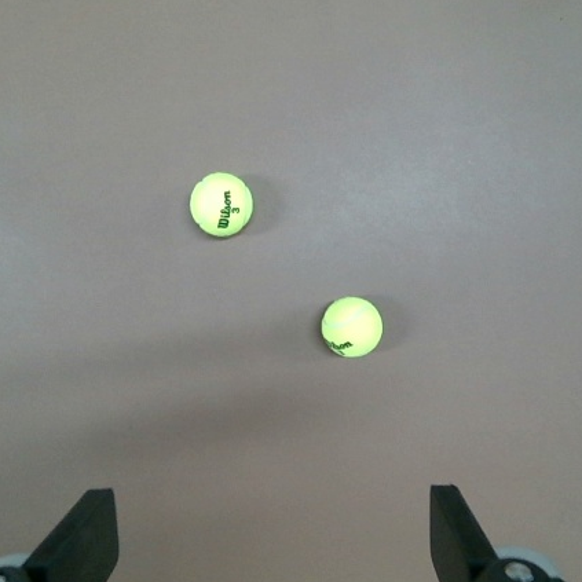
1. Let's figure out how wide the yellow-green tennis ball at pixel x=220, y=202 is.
about 65 mm
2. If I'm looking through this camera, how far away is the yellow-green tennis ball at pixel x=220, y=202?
about 564 mm
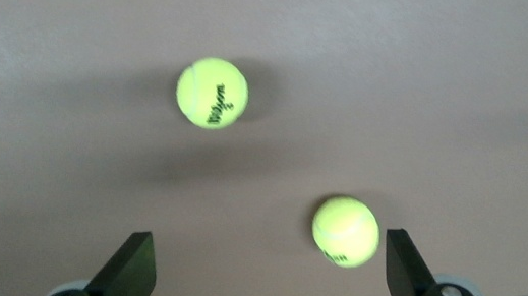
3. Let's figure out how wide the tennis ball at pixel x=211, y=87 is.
about 66 mm
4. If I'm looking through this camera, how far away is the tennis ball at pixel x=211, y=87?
about 364 mm
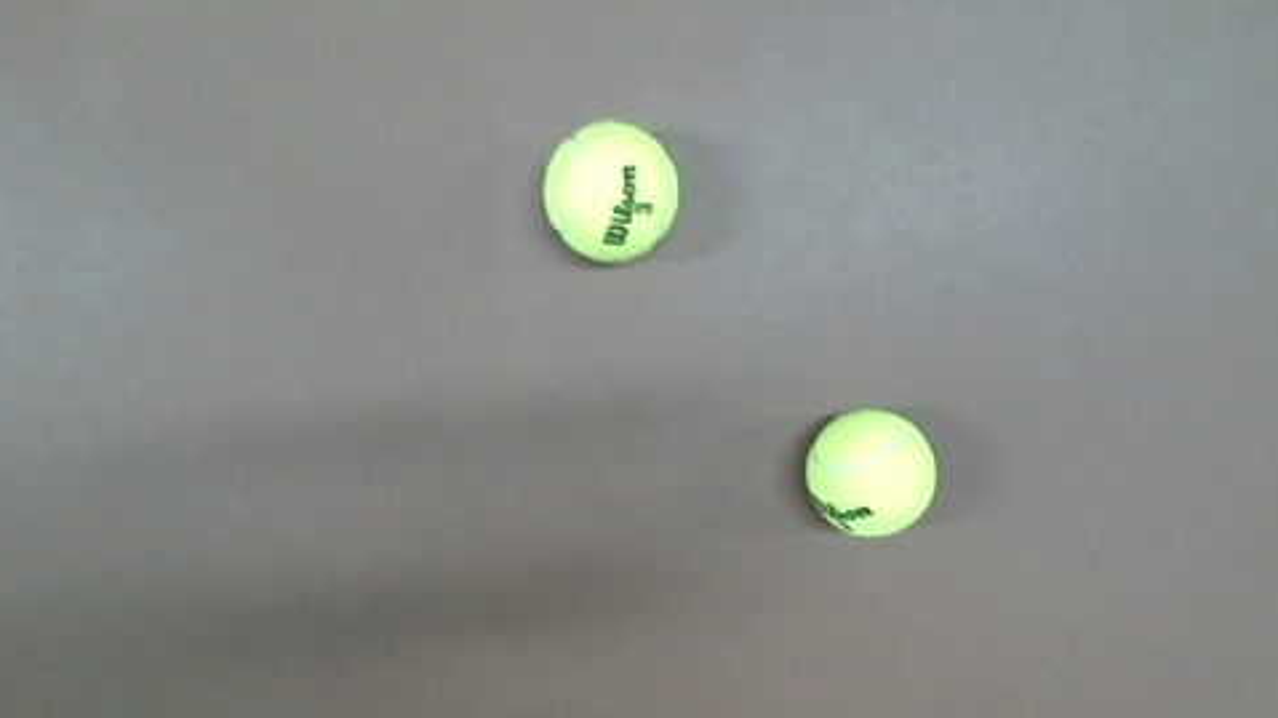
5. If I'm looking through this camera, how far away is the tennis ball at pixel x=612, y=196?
about 502 mm
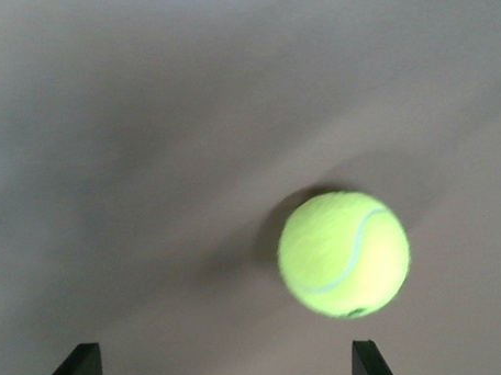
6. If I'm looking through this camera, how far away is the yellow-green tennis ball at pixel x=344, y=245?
about 206 mm
